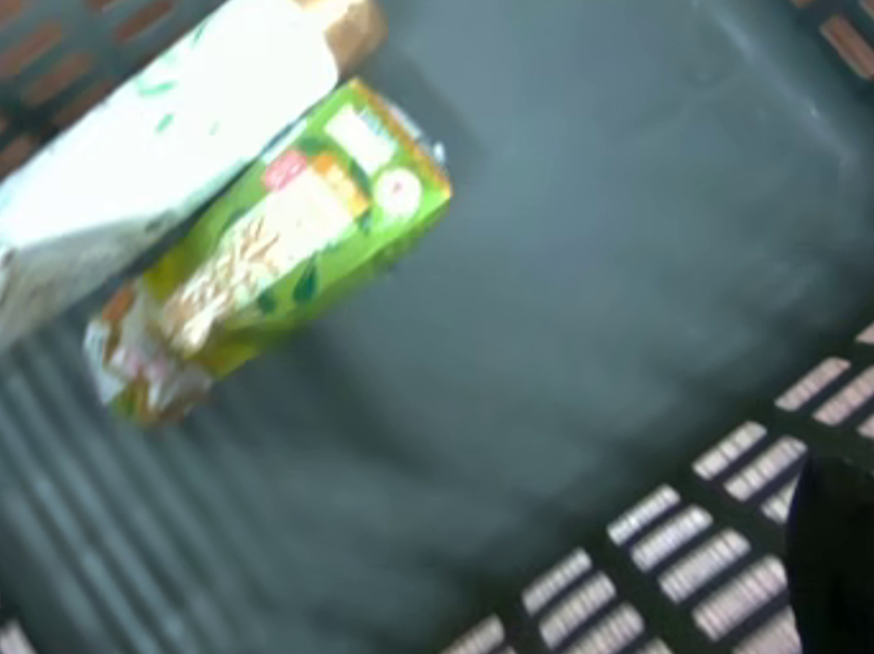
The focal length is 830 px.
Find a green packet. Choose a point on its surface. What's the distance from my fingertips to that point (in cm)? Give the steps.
Where the fingertips would meet: at (342, 502), depth: about 9.5 cm
Green packet: at (338, 195), depth: about 27.5 cm
Ahead = object depth - fingertip depth = 27.5 - 9.5 = 18.0 cm
Right of the fingertips: about -0.3 cm
Down from the fingertips: about -3.8 cm
Total distance = sqrt(ahead^2 + right^2 + down^2) = sqrt(18.0^2 + (-0.3)^2 + (-3.8)^2) = 18.4 cm
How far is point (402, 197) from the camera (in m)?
0.276
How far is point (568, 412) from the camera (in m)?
0.304
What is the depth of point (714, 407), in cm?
29.4
